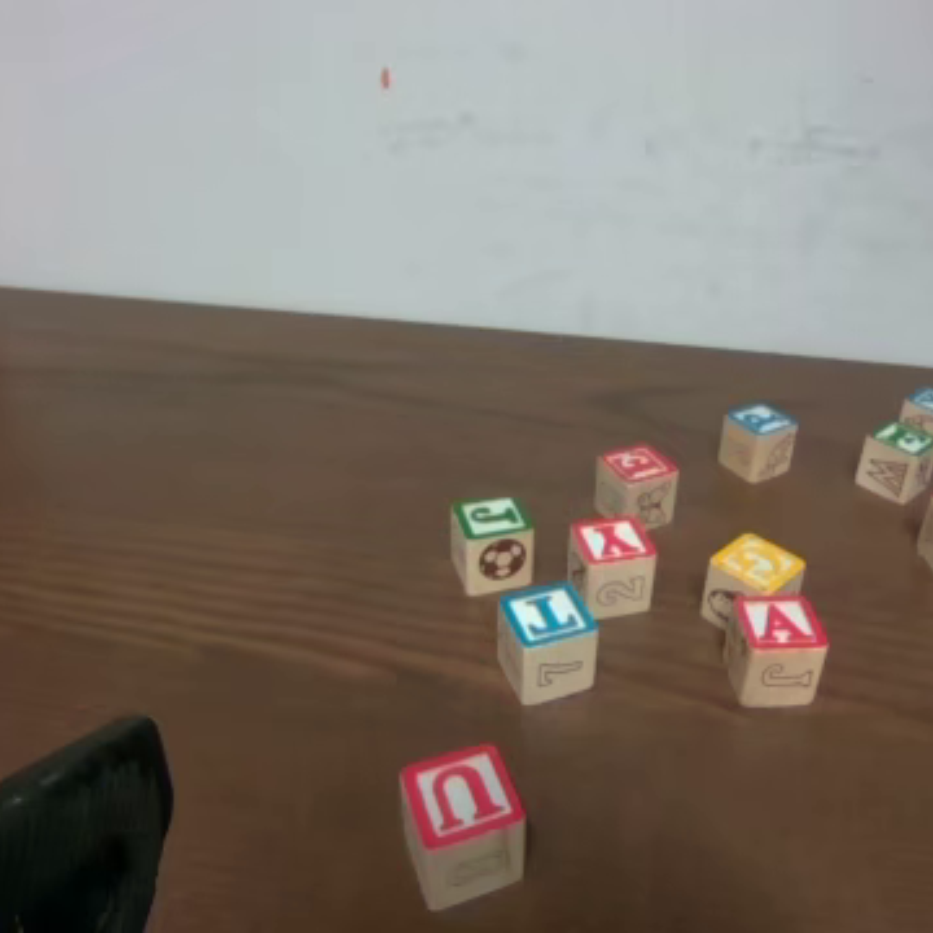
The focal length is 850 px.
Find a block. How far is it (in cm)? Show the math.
Pixel: (462, 804)
Edges: (408, 842), (519, 806)
Span in the image = sqrt((519 - 408)^2 + (842 - 806)^2) = 117 px
Physical span: about 3.3 cm
Distance = focal length * physical span / span in the image = 850 * 3.3 / 117 = 24.0 cm
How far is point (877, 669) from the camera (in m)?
0.343
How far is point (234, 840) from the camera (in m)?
0.264
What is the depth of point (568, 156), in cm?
56.0
